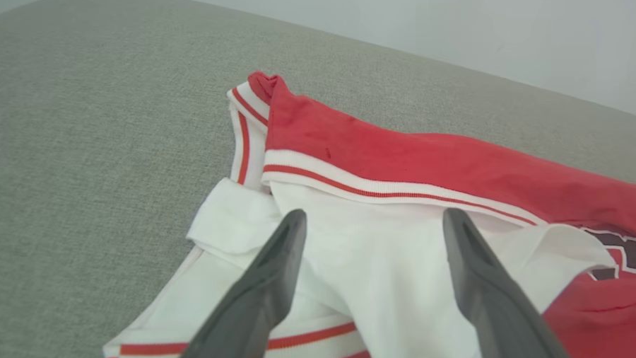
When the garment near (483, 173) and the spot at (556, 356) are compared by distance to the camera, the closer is the spot at (556, 356).
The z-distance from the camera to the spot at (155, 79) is 27.1 centimeters.
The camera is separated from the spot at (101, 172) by 19.8 centimeters.
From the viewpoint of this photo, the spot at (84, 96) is 24.6 centimeters away.
